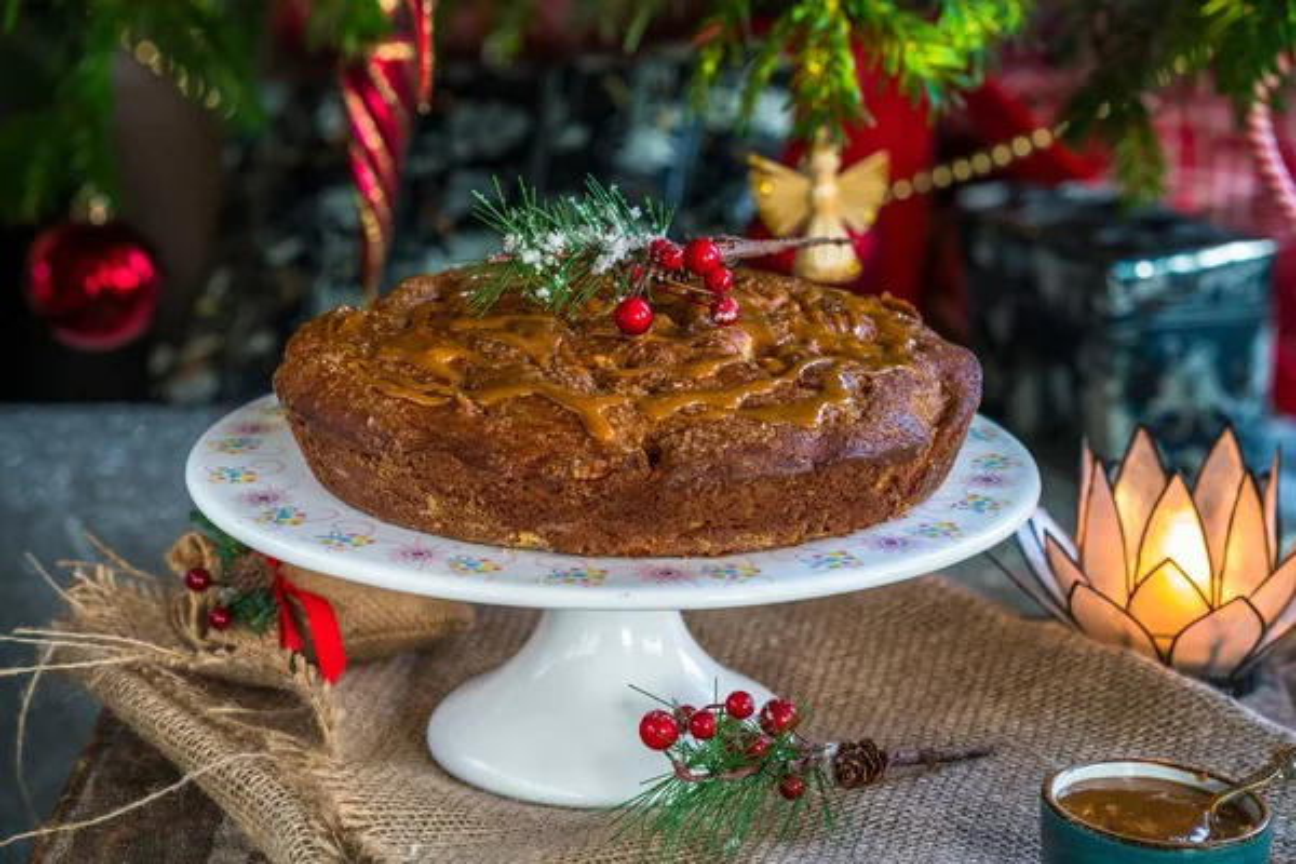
[request] At what distance from the camera does the angel ornament near [821, 206] appear?
Options: 72 centimeters | 46 centimeters | 111 centimeters
[reply] 111 centimeters
[request] what is distance of the surface at [376, 668] to the camera
Options: 55 centimeters | 199 centimeters | 104 centimeters
[reply] 104 centimeters
[request] Tell me the distance from the viewpoint to the surface at [214, 672].
Options: 198 centimeters | 388 centimeters | 51 centimeters | 101 centimeters
[reply] 101 centimeters
[request] i need the depth for the lit candle
Options: 60 centimeters | 280 centimeters | 100 centimeters | 167 centimeters
[reply] 100 centimeters
